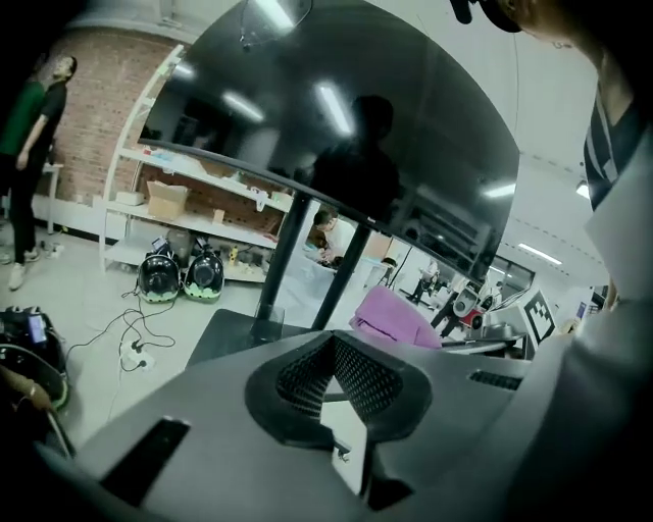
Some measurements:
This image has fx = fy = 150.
How do point <273, 353> and point <322, 131> compare, which is closer to the camera?
=> Point <273, 353>.
Hey, which is nearer the camera, point <262, 261> or point <291, 247>?
=> It looks like point <291, 247> is nearer.
Give me the range from the camera to point <368, 382>. (in centimetres)
=> The camera is 7.2 centimeters from point <368, 382>.
So how far away from us is point <293, 267> in this picture? (in centimetres)
=> Depth: 167.2 centimeters.
how far away is point <208, 319> from the camera in this shot
(in centimetres)
=> About 96.8 centimeters from the camera.
Estimate how far point <368, 382> lies from point <273, 353> in the physical scene. (in centimetres)
=> It's about 5.7 centimeters.
how far is point <291, 247> from point <293, 267> in real life
(in centimetres)
=> I get 130.4 centimeters.
